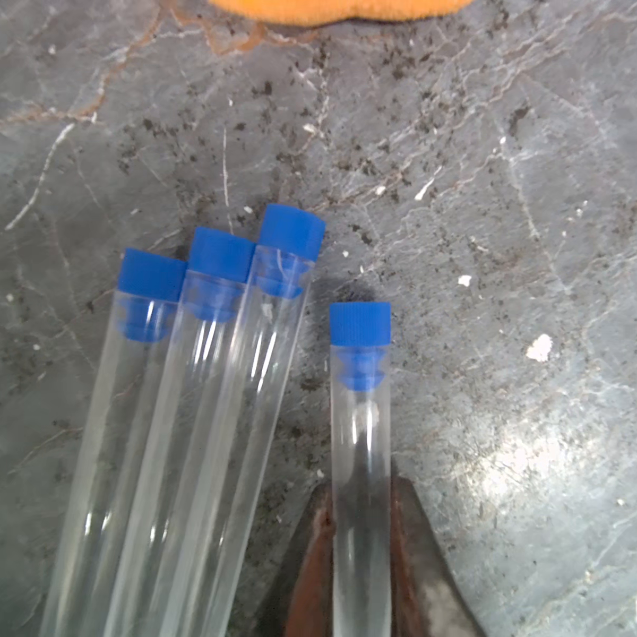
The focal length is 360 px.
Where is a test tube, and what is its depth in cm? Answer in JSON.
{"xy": [131, 363], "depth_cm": 9.7}
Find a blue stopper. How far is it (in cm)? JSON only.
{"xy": [291, 229], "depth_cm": 9.0}
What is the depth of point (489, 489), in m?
0.098
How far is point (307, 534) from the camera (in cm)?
7.4
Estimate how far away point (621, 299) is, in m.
0.100
